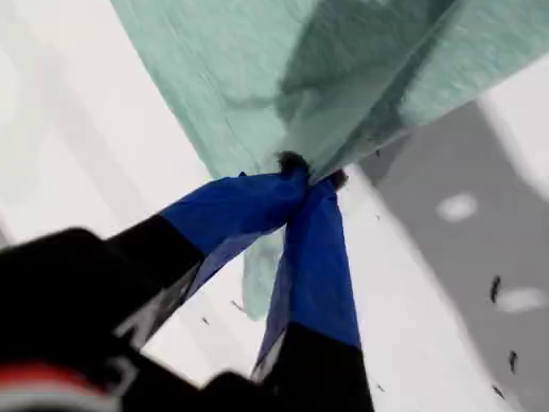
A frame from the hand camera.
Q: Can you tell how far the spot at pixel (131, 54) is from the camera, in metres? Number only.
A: 0.239
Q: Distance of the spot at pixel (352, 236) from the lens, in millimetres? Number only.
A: 215
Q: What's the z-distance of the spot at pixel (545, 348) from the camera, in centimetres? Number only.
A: 18.9
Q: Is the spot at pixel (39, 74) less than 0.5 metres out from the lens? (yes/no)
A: yes
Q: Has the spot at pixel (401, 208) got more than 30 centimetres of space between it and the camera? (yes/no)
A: no
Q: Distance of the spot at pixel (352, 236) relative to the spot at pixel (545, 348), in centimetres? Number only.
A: 8.2
